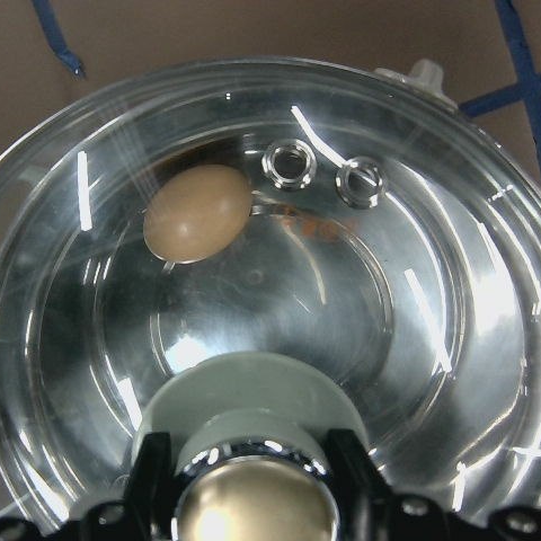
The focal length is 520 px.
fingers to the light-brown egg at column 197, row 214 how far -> 0.127 metres.
